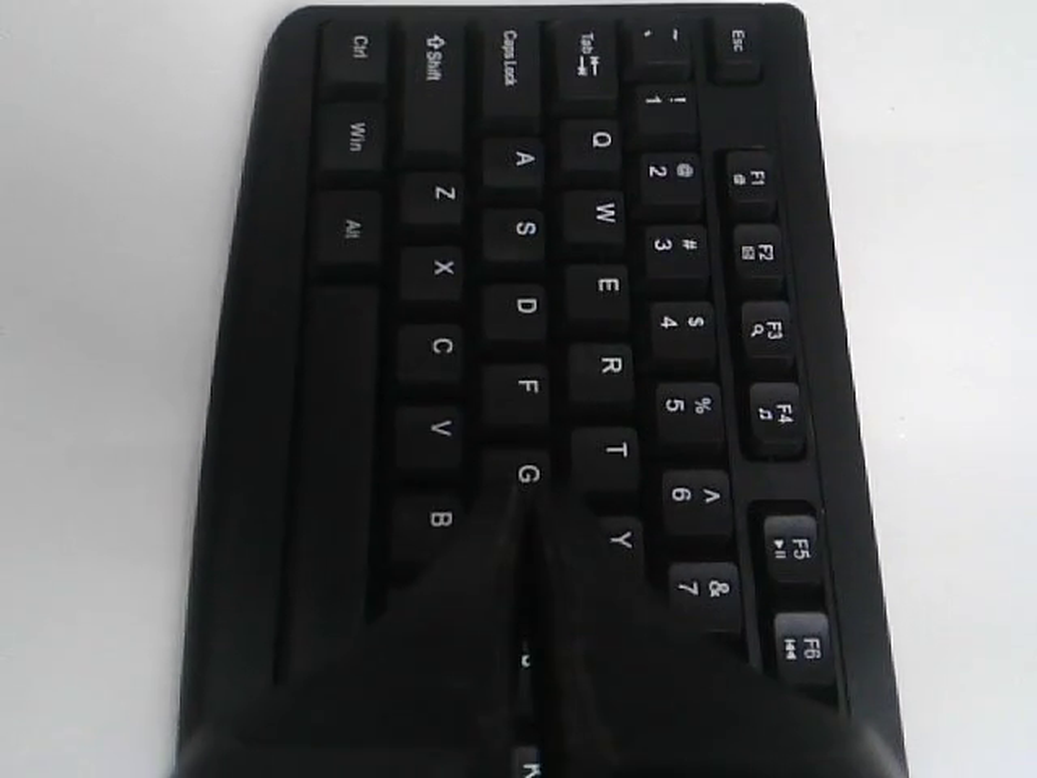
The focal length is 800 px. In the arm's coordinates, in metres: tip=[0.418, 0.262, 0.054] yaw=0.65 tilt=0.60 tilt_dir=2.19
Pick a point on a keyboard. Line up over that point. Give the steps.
Keyboard: at (535, 255)
Spot straight below the gripper: (510, 570)
Gap right in the picture ≈ 0.004 m
Gap up in the picture ≈ 0.071 m
Picture right, in the arm's axes = (cos(yaw), sin(yaw)) = (cos(0.65), sin(0.65)) = (0.796, 0.605)
Picture up, in the arm's axes = (-sin(yaw), cos(yaw)) = (-0.605, 0.796)
Move = gap right × picture right + gap up × picture up = 0.004 × (0.796, 0.605) + 0.071 × (-0.605, 0.796) = (-0.040, 0.059) m
New position = tip + move = (0.418, 0.262) + (-0.040, 0.059) = (0.378, 0.321) m
Distance to move = √((-0.040)² + 0.059²) = 0.071 m
Lined up already (within 0.02 m)? 0.071 ≥ 0.02, so no
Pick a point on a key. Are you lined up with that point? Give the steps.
Key: at (433, 44)
Spot straight below the gripper: (510, 570)
Gap right in the picture ≈ -0.022 m
Gap up in the picture ≈ 0.127 m
Picture right, in the arm's axes = (cos(yaw), sin(yaw)) = (cos(0.65), sin(0.65)) = (0.796, 0.605)
Picture up, in the arm's axes = (-sin(yaw), cos(yaw)) = (-0.605, 0.796)
Move = gap right × picture right + gap up × picture up = -0.022 × (0.796, 0.605) + 0.127 × (-0.605, 0.796) = (-0.094, 0.088) m
New position = tip + move = (0.418, 0.262) + (-0.094, 0.088) = (0.324, 0.350) m
Distance to move = √((-0.094)² + 0.088²) = 0.129 m
Lined up (within 0.02 m)? 0.129 ≥ 0.02, so no
